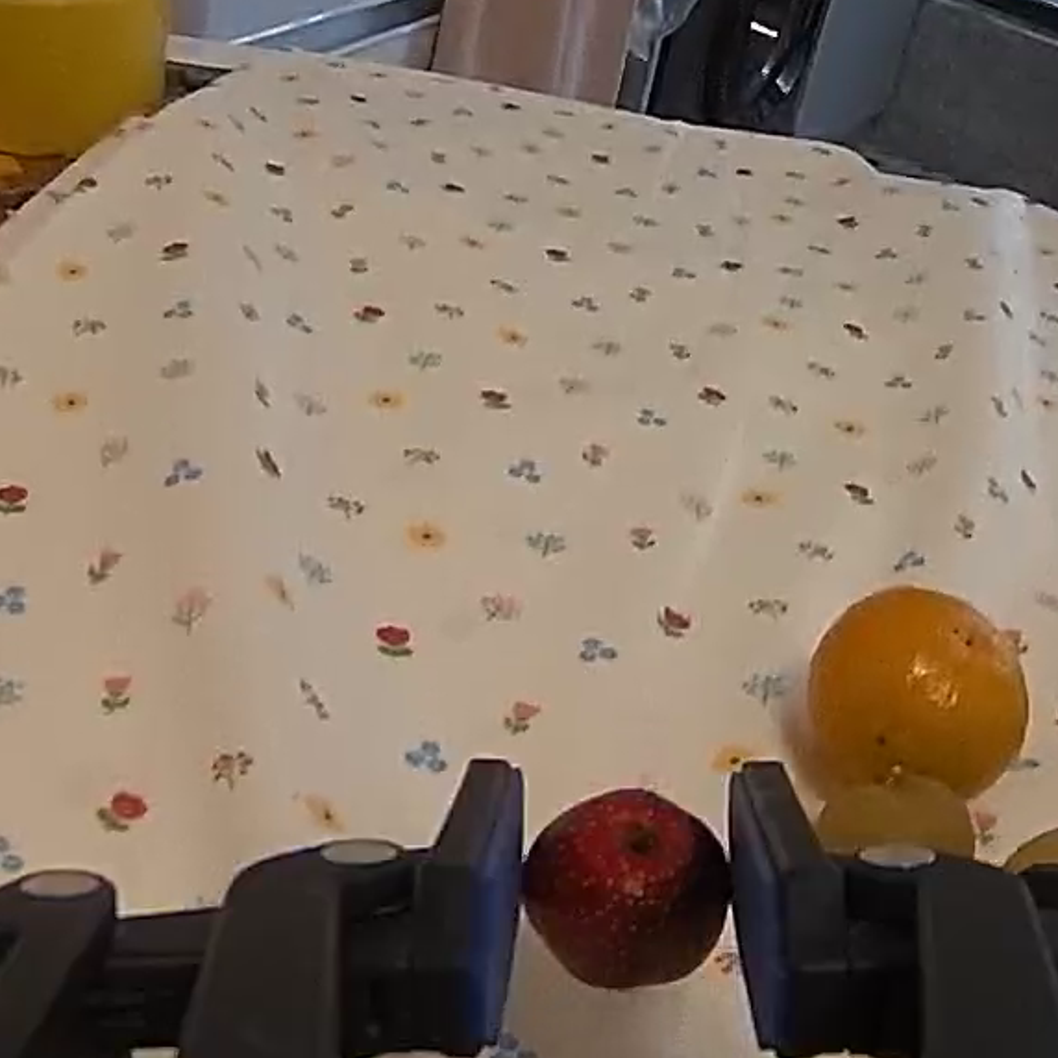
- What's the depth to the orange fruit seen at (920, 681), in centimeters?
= 22.8
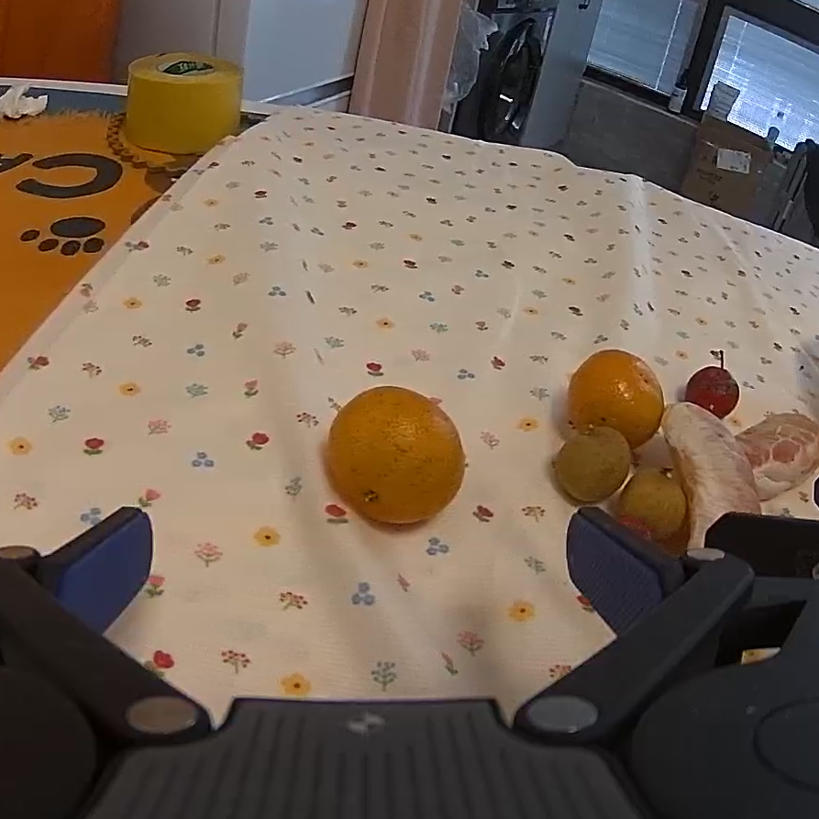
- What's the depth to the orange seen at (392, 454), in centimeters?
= 19.7
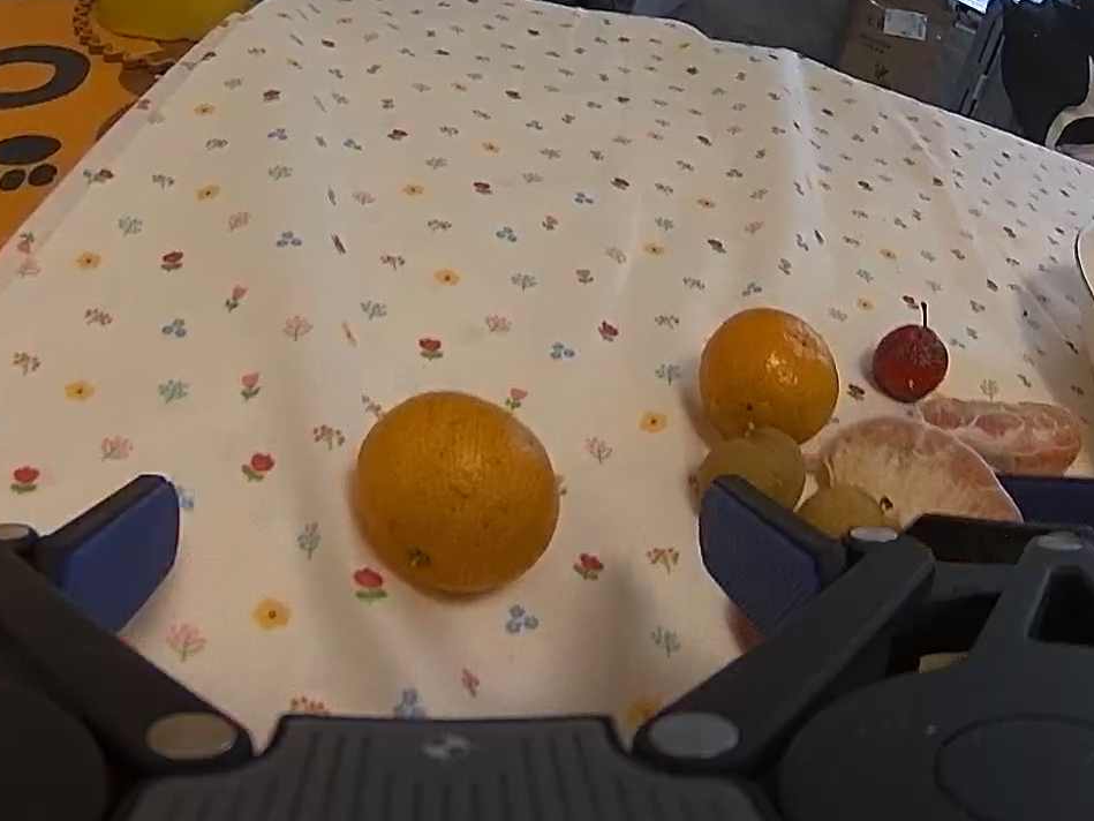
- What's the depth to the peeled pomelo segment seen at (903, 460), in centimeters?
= 19.1
